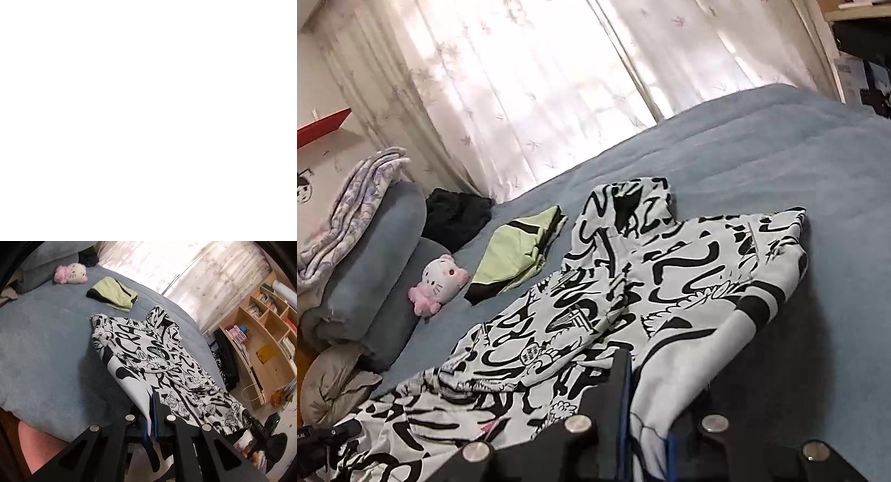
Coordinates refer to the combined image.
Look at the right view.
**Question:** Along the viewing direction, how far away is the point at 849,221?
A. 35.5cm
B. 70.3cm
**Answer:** A.

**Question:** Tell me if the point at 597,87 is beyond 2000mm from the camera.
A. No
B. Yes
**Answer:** A.

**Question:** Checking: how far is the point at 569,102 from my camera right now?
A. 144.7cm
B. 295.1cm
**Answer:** A.

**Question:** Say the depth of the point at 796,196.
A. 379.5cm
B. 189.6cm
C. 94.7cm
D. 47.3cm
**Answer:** D.

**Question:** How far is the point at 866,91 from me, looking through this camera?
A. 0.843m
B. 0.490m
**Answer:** A.

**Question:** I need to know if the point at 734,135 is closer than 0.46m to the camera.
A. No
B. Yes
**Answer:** A.

